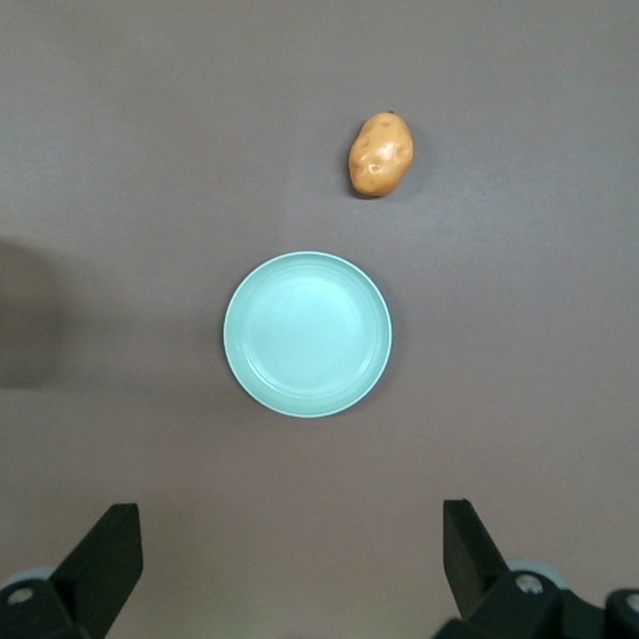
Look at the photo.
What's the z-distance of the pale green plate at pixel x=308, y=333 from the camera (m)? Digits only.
0.618
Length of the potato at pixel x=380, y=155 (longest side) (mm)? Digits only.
92
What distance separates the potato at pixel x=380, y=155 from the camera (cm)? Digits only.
55.3
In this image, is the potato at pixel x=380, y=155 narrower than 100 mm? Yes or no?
yes
